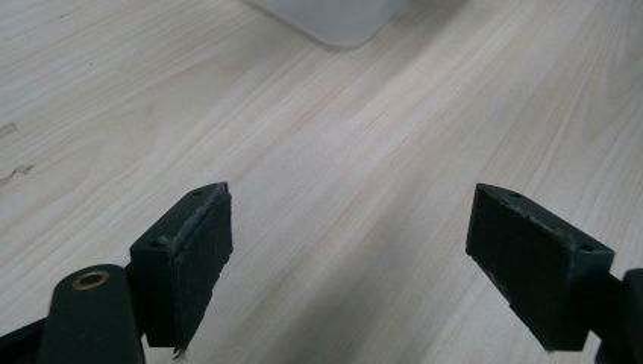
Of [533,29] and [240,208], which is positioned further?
[533,29]

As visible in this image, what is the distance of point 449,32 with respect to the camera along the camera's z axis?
0.692 ft

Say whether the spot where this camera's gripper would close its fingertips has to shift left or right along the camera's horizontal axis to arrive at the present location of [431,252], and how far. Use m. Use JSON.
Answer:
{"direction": "right", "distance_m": 0.038}

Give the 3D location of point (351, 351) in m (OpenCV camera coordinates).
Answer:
(0.011, 0.063, 0.123)

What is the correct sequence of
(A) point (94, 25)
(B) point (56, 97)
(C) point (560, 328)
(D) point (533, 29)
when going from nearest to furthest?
(C) point (560, 328) → (B) point (56, 97) → (A) point (94, 25) → (D) point (533, 29)

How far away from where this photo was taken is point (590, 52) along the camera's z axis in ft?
0.697

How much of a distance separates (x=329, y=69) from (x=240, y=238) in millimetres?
108

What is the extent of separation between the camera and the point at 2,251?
5.13 inches

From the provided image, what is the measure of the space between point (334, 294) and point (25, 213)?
135 millimetres

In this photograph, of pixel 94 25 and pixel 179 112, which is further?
pixel 94 25

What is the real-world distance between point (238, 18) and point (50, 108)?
11.2 centimetres

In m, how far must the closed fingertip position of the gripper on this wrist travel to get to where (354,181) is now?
0.044

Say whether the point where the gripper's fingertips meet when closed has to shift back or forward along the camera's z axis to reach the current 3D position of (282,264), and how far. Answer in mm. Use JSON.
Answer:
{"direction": "forward", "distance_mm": 23}

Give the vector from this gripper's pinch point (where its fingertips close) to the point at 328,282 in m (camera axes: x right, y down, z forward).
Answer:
(-0.007, 0.034, 0.021)

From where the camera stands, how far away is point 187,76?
0.178 meters

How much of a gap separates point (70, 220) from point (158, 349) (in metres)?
0.076

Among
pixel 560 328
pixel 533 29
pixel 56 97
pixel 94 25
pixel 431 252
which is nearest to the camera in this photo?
pixel 560 328

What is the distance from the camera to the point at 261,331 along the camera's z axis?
124 mm

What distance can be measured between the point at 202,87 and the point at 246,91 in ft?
0.077

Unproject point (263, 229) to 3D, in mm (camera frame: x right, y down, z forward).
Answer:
(-25, 20, 142)

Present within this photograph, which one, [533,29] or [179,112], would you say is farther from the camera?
[533,29]

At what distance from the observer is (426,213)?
0.152m

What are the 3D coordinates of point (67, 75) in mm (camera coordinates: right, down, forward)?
(-134, -57, 172)

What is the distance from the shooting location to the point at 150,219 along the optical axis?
5.55 inches

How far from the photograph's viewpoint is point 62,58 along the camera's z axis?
0.177 meters

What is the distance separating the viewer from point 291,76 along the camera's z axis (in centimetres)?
18.3

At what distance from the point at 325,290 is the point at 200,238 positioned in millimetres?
71
